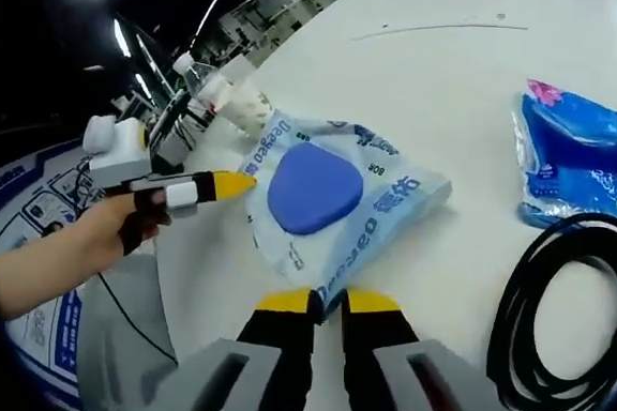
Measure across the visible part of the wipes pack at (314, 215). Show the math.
Physical size ≈ 12.6 cm
Opposite edges: (275, 267), (376, 134)
Size in the image = √((376 − 275)² + (267 − 134)²) = 167 px
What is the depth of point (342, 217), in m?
0.150
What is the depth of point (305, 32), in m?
0.614
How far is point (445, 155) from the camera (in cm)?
13.8
